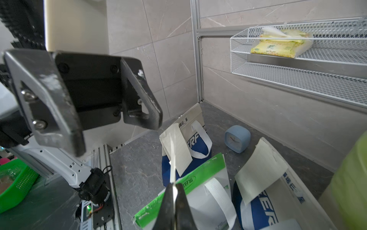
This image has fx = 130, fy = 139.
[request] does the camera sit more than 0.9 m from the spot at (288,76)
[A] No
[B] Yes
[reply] A
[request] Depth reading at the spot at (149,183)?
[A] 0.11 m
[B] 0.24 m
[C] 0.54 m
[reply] C
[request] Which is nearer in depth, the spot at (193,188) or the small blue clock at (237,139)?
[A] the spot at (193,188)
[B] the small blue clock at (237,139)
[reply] A
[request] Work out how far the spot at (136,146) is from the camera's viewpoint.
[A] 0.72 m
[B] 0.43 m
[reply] A
